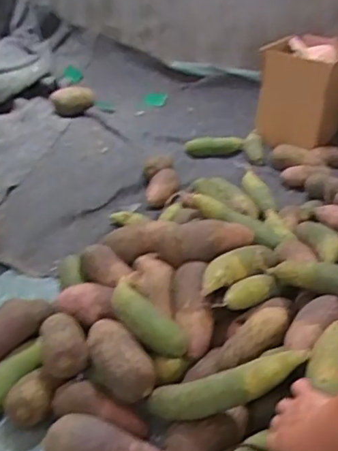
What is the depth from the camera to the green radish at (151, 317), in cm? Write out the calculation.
Edge pixels: (114, 288), (183, 356)
True span across the line of sight ≈ 15.3 cm
Span in the image = √((183 - 114)² + (356 - 288)²) = 97 px
Focal length ≈ 530 px
Depth = focal length · true span / span in the image = 530 · 15.3 / 97 = 83.6 cm
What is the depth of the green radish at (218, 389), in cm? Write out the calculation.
Edge pixels: (149, 410), (307, 359)
True span across the line of sight ≈ 23.1 cm
Span in the image = √((307 - 149)² + (410 - 359)²) = 166 px
Depth = focal length · true span / span in the image = 530 · 23.1 / 166 = 73.8 cm
